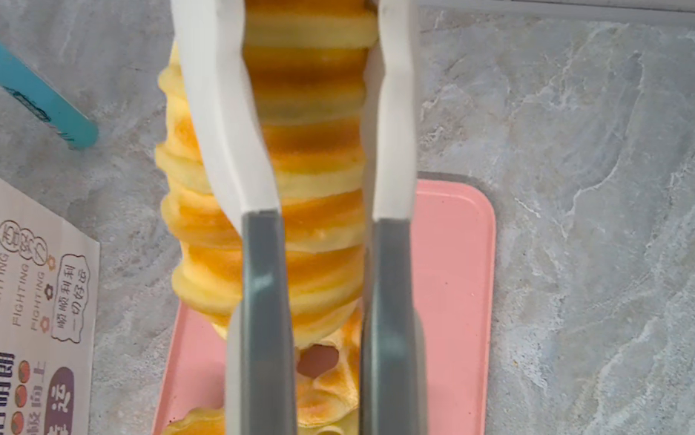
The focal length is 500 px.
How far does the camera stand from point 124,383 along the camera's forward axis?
432 mm

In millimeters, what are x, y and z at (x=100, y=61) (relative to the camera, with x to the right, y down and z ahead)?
(-272, -158, 549)

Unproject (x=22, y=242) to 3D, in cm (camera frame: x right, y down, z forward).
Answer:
(-24.0, 1.8, 36.0)

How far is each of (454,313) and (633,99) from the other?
0.253 m

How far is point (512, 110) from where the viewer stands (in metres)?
0.483

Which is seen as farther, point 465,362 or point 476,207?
point 476,207

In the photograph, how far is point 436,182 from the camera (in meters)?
0.455

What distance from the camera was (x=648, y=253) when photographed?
0.430 m

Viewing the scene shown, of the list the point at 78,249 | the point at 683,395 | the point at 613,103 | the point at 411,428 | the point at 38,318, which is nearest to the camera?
the point at 411,428

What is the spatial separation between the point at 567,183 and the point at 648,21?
17.9 centimetres

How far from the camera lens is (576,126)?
47.3 centimetres

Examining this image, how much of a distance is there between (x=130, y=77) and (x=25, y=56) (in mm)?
134

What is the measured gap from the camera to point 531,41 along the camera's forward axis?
0.505 metres

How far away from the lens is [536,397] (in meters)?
0.401

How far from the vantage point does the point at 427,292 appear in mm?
433

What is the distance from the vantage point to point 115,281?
0.463 metres

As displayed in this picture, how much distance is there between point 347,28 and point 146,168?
0.432 m

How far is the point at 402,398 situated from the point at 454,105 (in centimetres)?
43.9

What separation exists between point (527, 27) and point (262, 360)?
0.510 metres

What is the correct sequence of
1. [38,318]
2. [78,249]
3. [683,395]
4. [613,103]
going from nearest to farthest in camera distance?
[38,318] → [683,395] → [78,249] → [613,103]

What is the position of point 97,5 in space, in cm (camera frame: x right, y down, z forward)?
(-28.6, -22.3, 57.3)

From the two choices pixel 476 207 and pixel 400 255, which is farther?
pixel 476 207

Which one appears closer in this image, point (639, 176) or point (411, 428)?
point (411, 428)
